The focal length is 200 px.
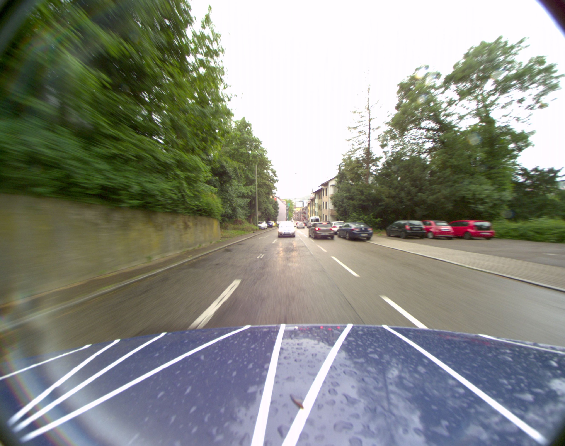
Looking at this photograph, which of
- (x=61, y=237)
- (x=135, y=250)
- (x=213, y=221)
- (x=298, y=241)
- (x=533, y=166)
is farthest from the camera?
(x=533, y=166)

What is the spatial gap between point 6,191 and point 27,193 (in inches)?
26.3

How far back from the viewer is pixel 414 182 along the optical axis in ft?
62.3

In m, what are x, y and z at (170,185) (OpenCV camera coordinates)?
(-4.88, -1.71, 8.58)

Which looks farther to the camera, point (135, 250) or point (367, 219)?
point (367, 219)

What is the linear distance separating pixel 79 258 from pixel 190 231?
18.5 feet

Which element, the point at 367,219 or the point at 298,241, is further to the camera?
the point at 367,219

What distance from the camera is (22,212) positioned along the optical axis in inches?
163

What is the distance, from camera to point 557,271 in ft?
19.8

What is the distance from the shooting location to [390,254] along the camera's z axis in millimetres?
9771

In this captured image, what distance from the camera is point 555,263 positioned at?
6936mm

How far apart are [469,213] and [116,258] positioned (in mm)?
34107

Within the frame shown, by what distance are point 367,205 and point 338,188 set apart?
30.6ft

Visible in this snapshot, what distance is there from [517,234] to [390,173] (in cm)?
1075

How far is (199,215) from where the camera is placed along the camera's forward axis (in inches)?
479

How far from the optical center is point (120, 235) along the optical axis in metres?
6.47

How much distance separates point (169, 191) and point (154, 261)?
286 centimetres

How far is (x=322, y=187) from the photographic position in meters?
46.1

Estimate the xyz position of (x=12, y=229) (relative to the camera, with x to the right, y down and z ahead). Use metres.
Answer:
(-5.42, 0.09, 3.96)

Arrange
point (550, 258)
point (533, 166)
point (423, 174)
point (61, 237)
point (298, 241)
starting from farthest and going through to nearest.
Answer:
point (533, 166)
point (423, 174)
point (298, 241)
point (550, 258)
point (61, 237)

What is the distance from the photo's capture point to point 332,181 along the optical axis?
120 feet

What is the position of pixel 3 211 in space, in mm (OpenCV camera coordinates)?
(-5465, -265, 3874)
